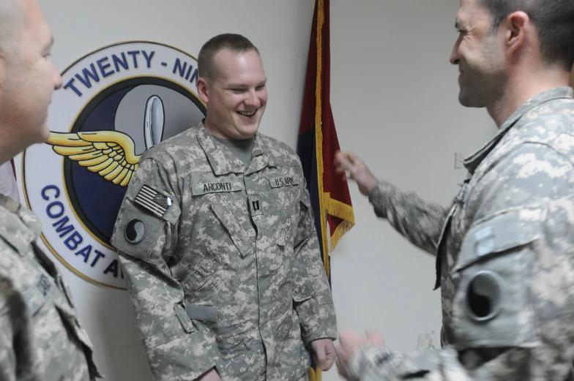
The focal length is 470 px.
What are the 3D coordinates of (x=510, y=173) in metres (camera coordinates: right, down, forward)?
(0.35, -0.03, 0.74)

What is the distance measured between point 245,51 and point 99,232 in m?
0.76

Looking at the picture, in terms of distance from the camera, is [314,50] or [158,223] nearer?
[158,223]

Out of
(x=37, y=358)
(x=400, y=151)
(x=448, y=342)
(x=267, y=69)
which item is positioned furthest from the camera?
(x=400, y=151)

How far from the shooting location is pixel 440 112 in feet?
8.39

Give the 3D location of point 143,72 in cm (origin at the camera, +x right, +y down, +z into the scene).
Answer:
(-49, -40, 161)

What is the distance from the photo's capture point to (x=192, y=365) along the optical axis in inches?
51.2

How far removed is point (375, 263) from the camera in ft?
8.01

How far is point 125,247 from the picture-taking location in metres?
1.32

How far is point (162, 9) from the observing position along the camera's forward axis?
1.64m

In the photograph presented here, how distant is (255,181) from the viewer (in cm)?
151

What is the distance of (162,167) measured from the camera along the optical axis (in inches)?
53.9

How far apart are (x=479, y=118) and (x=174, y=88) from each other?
1882 mm

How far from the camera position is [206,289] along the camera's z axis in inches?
55.1

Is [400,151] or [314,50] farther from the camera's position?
[400,151]

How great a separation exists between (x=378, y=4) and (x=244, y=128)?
3.83ft

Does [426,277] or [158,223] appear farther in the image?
[426,277]

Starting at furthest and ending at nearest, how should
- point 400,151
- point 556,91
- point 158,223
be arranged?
point 400,151, point 158,223, point 556,91

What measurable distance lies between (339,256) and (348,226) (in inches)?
9.6

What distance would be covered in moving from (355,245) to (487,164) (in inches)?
61.6

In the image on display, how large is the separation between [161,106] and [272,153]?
0.43 metres

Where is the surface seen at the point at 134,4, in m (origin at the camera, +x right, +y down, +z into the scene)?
(-0.51, -0.62, 1.58)

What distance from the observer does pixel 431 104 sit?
2.51m
